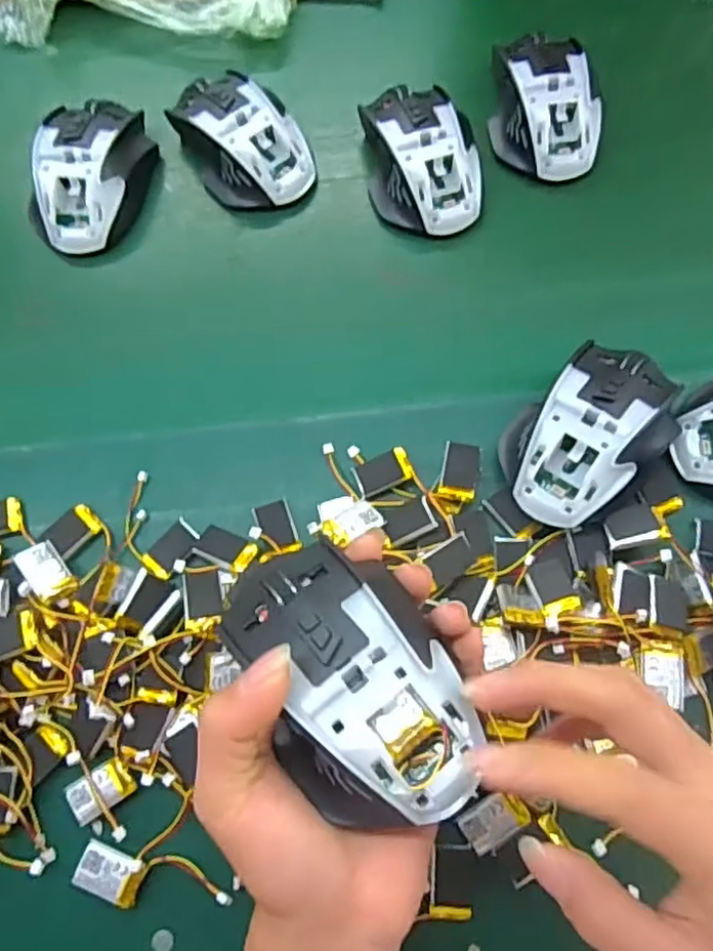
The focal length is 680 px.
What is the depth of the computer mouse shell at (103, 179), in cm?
45.6
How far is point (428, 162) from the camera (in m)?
0.431
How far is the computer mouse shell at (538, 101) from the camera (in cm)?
46.0
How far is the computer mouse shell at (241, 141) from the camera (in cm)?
46.2
